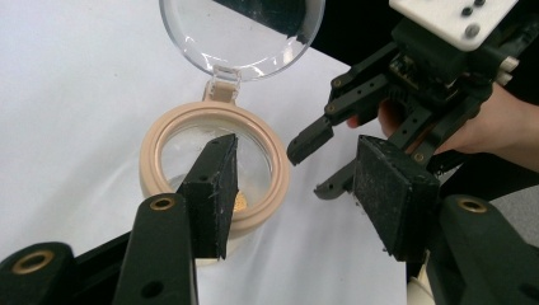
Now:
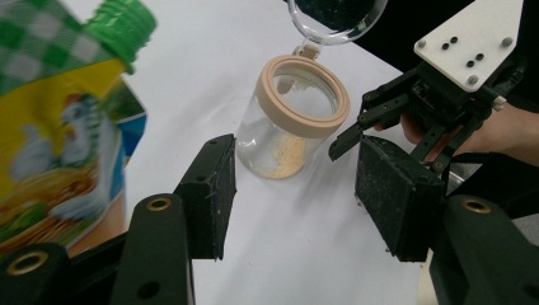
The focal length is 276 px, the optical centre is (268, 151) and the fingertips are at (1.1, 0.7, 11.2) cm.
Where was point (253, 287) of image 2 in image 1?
out of view
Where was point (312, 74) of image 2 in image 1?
[232, 124]
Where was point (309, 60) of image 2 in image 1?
[225, 105]
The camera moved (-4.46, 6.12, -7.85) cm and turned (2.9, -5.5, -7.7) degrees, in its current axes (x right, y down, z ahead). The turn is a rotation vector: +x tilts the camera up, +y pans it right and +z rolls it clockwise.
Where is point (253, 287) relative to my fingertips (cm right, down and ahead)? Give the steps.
Same point in image 1: out of view, so can't triangulate
Depth by eye ≈ 22.4 cm
Right of the camera = (x − centre x) × depth ÷ focal length = (253 − 268) × 22.4 ÷ 276 = -1.2 cm
Down from the camera = (y − centre y) × depth ÷ focal length = (287 − 151) × 22.4 ÷ 276 = 11.0 cm
From the fingertips = (right, down, depth) − fingertips = (-1.2, 11.0, 22.4) − (1.1, 0.7, 11.2) = (-2.3, 10.3, 11.2) cm
Between the fingers? no
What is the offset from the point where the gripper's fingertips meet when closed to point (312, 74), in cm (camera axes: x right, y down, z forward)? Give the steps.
Same point in image 1: (232, 124)
Lens distortion: small
Corrected for the turn = (232, 124) rotated by (-2.9, 5.5, 7.7) degrees = (262, 135)
Parallax in y = 135 − 74 = 61 px
Pixels from centre = 135 − 151 = -16 px
Depth = (focal length × move down − pixels from centre × move ahead) ÷ parallax = (276 × 6.12 − (-16) × (-7.85)) ÷ 61 = (1689.12 − 125.6) ÷ 61 = 1563.52 ÷ 61 = 25.6 cm
Right of the camera = (x − centre x) × depth ÷ focal length = (312 − 268) × 25.6 ÷ 276 = 4.1 cm
Down from the camera = (y − centre y) × depth ÷ focal length = (74 − 151) × 25.6 ÷ 276 = -7.1 cm
From the fingertips = (right, down, depth) − fingertips = (4.1, -7.1, 25.6) − (1.1, 0.7, 11.2) = (3.0, -7.8, 14.4) cm
Between the fingers? no
